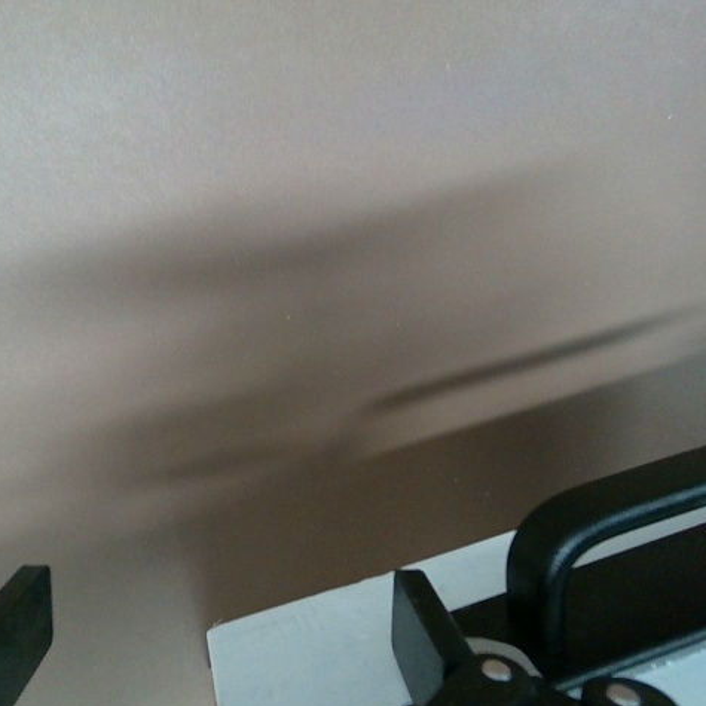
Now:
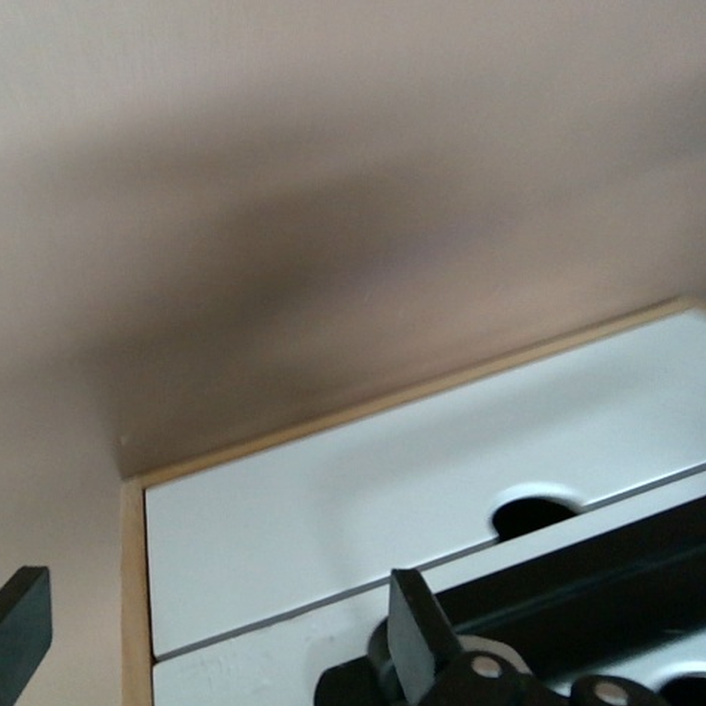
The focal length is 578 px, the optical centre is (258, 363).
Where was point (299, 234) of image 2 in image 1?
[399, 433]
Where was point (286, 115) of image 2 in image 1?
[393, 333]
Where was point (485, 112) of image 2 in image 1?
[566, 325]
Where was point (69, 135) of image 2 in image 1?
[202, 354]
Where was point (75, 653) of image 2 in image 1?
out of view
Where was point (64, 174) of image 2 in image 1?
[194, 387]
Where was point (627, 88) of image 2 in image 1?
[689, 302]
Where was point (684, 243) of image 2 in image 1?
out of view
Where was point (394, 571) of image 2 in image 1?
on the gripper
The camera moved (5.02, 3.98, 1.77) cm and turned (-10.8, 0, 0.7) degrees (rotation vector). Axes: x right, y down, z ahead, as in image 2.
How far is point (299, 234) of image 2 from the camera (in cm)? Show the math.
In image 1: (399, 433)
Lens distortion: small
With the camera's turn undone = (399, 433) rotated by (10.8, 0, -0.7) degrees = (399, 322)
Disparity in x = 399 - 299 = 100 px
Pixels from centre = 399 - 258 = 141 px
Depth = (focal length * move right - pixels from centre * move ahead) / disparity = (578 * 5.02 - 141 * 1.77) / 100 = (2901.56 - 249.57) / 100 = 2651.99 / 100 = 26.5 cm
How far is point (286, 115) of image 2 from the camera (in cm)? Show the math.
In image 1: (393, 333)
Lens distortion: small
With the camera's turn undone = (393, 333) rotated by (10.8, 0, -0.7) degrees = (396, 220)
Disparity in x = 396 - 286 = 110 px
Pixels from centre = 396 - 258 = 138 px
Depth = (focal length * move right - pixels from centre * move ahead) / disparity = (578 * 5.02 - 138 * 1.77) / 110 = (2901.56 - 244.26) / 110 = 2657.3 / 110 = 24.2 cm
